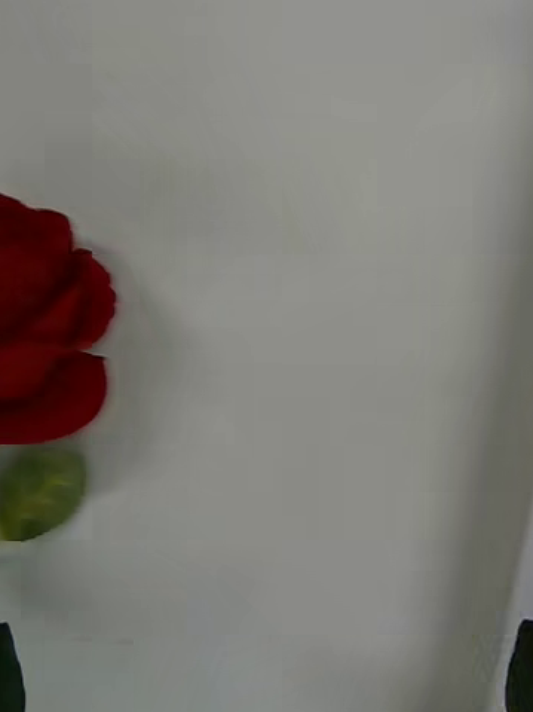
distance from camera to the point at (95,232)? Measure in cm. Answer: Approximately 23.0 centimetres
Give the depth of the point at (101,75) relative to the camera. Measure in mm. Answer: Approximately 224 millimetres
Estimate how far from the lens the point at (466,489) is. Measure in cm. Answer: Approximately 21.8 centimetres
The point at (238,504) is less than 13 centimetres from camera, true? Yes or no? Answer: No
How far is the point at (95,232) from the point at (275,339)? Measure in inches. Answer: Approximately 3.3 inches
